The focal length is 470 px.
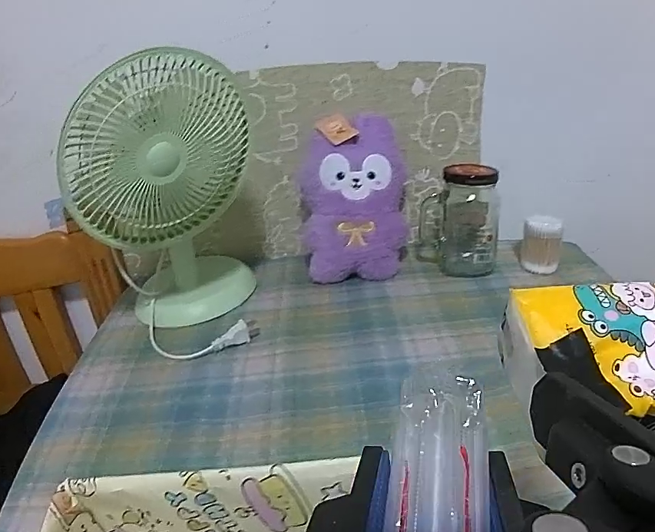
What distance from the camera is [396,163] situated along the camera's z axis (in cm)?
61.3

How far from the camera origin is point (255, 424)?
0.393m

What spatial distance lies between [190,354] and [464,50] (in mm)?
531

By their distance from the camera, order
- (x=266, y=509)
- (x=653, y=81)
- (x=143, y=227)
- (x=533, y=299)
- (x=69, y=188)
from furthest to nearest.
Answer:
(x=653, y=81) > (x=143, y=227) > (x=69, y=188) > (x=266, y=509) > (x=533, y=299)

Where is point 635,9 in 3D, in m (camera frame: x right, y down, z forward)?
(0.446, -0.435, 0.551)

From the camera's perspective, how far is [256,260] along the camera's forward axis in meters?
0.720

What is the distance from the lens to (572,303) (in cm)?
12.6

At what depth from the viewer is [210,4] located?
57.1 centimetres

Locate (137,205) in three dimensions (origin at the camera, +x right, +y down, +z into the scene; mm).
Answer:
(-198, -67, 460)

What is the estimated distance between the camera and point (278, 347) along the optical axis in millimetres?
501

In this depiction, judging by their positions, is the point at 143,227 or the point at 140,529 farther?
the point at 143,227

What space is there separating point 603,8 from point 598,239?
1.312 feet

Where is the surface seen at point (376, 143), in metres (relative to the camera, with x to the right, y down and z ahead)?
(0.060, -0.163, 0.613)

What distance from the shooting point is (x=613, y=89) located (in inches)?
24.03

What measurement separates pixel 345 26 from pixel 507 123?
274 mm

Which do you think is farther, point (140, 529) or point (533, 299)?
point (140, 529)

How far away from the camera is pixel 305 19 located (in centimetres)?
58.6

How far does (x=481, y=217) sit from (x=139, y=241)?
0.409 meters

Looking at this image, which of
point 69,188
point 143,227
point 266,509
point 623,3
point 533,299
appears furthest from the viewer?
point 623,3

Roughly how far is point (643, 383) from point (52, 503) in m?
0.279

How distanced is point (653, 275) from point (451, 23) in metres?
0.590

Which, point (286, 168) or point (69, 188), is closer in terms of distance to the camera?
point (69, 188)

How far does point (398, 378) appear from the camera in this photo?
430 millimetres
